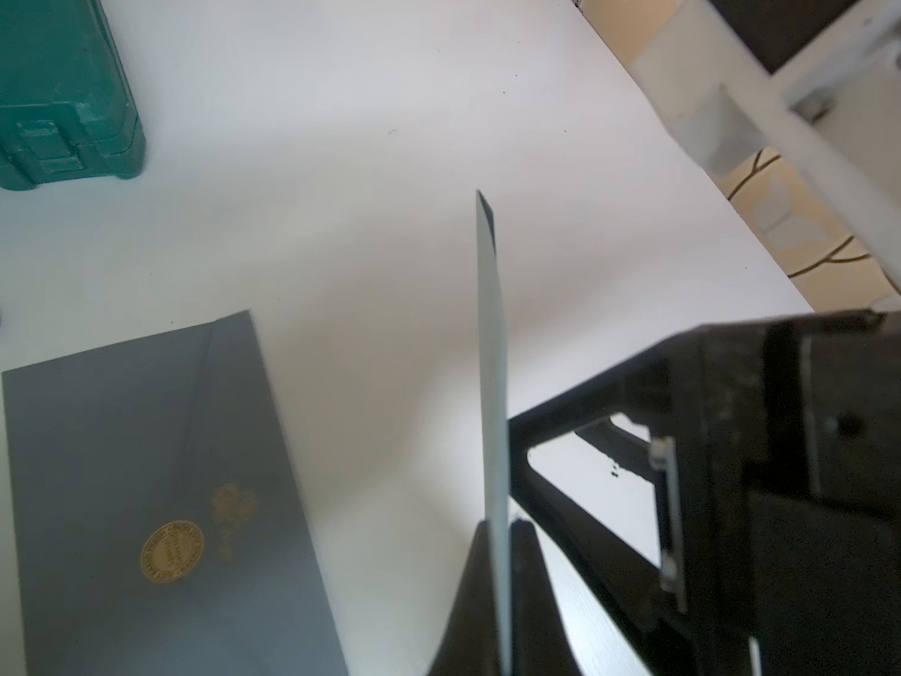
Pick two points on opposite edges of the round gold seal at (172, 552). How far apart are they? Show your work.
Actual size ~ 2.5 cm
Edge pixels: (153, 533), (190, 570)
Size in pixels = sqrt((190 - 153)**2 + (570 - 533)**2) = 52 px
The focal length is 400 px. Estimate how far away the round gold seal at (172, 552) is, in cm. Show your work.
Depth = focal length * actual size / size in pixels = 400 * 2.5 / 52 = 19.2 cm
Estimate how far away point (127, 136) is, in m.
0.242
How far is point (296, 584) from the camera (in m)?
0.208
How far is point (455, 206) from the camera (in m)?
0.348
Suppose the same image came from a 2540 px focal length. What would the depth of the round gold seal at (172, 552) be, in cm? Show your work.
Depth = focal length * actual size / size in pixels = 2540 * 2.5 / 52 = 122.1 cm
